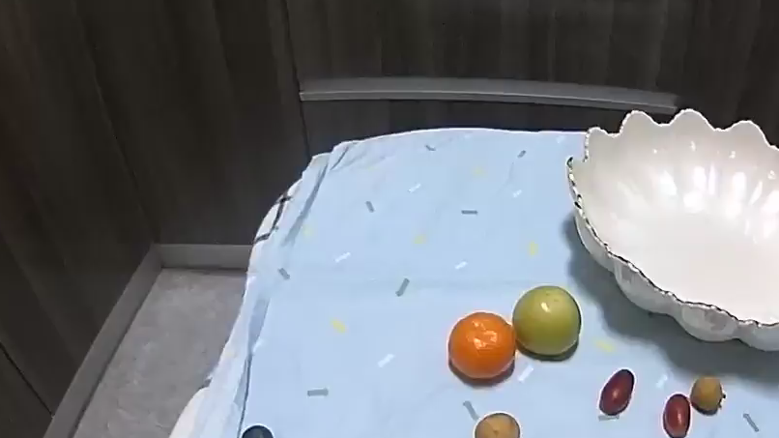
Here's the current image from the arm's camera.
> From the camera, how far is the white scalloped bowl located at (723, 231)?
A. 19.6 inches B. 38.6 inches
A. 19.6 inches
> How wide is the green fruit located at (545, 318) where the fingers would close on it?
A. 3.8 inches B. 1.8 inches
B. 1.8 inches
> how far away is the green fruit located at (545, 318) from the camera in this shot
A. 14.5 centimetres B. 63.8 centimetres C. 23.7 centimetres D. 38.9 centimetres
D. 38.9 centimetres
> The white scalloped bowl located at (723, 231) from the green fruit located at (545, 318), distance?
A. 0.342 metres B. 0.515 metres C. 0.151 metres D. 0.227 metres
D. 0.227 metres
